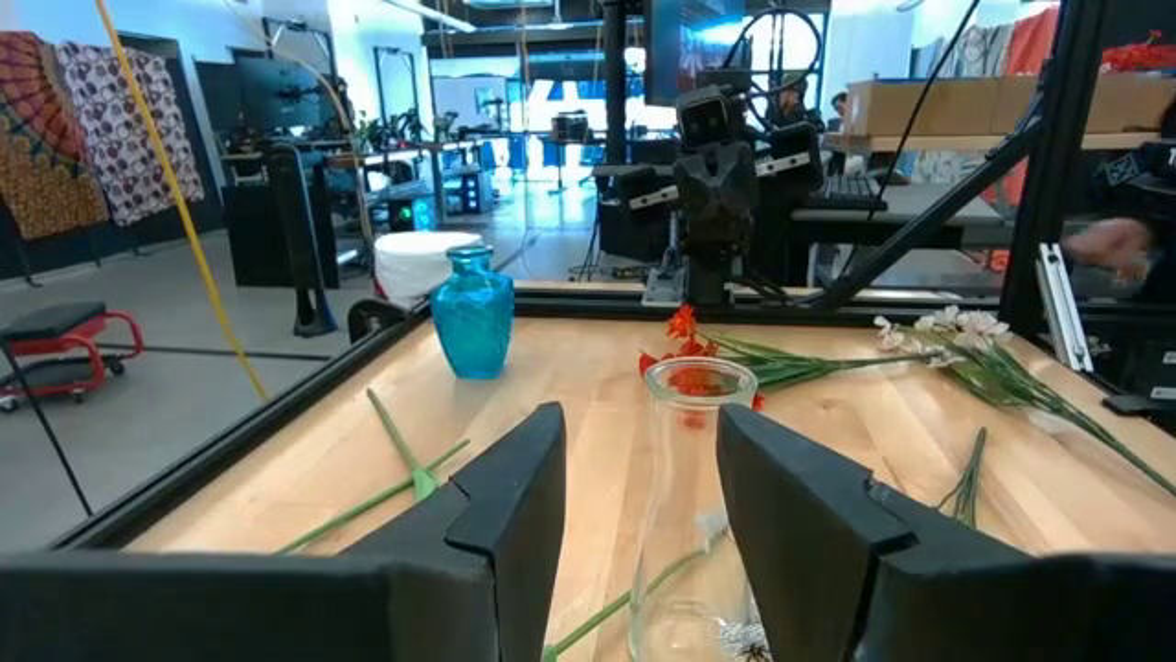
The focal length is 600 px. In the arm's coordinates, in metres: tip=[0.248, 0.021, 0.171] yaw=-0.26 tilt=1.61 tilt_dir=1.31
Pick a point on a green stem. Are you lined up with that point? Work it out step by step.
Green stem: at (397, 488)
Where the gripper would land if it went straight down: below the image
Error right in the image ~ -0.154 m
Error up in the image ~ 0.269 m
Image right, in the arm's axes = (cos(yaw), sin(yaw)) = (cos(-0.26), sin(-0.26)) = (0.966, -0.257)
Image up, in the arm's axes = (-sin(yaw), cos(yaw)) = (0.257, 0.966)
Move = error right * image right + error up * image up = -0.154 * (0.966, -0.257) + 0.269 * (0.257, 0.966) = (-0.080, 0.299) m
Target = tip + move = (0.248, 0.021) + (-0.080, 0.299) = (0.168, 0.320) m
Distance to move = sqrt((-0.080)**2 + 0.299**2) = 0.310 m
Lined up (within 0.02 m)? 0.310 >= 0.02, so no
